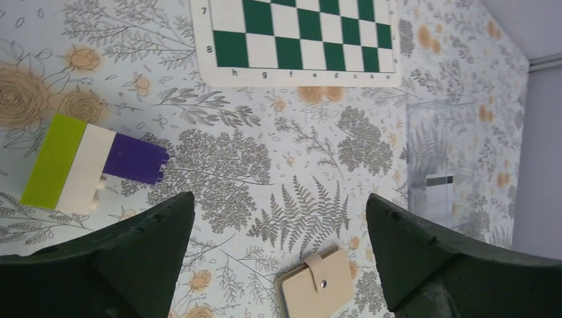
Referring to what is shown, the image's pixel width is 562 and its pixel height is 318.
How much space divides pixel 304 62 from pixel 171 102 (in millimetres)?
169

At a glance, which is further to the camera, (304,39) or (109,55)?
(304,39)

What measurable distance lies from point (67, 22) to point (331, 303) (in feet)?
1.309

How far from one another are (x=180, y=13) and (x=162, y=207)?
0.745 ft

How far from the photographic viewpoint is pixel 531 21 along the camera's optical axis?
66.0 cm

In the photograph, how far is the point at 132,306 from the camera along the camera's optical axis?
0.088 m

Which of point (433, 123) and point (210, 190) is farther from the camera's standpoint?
point (433, 123)

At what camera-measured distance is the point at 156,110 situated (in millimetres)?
260

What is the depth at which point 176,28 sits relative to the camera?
0.885ft

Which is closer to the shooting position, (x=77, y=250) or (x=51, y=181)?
(x=77, y=250)

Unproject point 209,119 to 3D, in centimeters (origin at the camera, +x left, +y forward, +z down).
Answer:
(7.2, 28.8, -3.9)

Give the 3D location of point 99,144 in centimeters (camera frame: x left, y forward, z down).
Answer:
(13.3, 20.9, -1.0)

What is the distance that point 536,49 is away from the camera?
2.460ft

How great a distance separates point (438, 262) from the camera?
0.257 feet

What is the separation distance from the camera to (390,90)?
1.478 ft

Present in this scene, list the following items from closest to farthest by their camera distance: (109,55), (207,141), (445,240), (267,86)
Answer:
(445,240) → (109,55) → (207,141) → (267,86)

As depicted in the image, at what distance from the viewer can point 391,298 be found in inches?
4.42

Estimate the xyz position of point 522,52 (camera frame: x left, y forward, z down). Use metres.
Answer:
(-0.648, 0.765, -0.285)

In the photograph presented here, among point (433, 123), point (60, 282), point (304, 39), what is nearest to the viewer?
point (60, 282)

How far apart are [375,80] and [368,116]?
0.057 meters

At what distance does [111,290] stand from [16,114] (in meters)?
0.207

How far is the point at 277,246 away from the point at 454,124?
1.479 feet

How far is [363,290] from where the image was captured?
41.6 cm
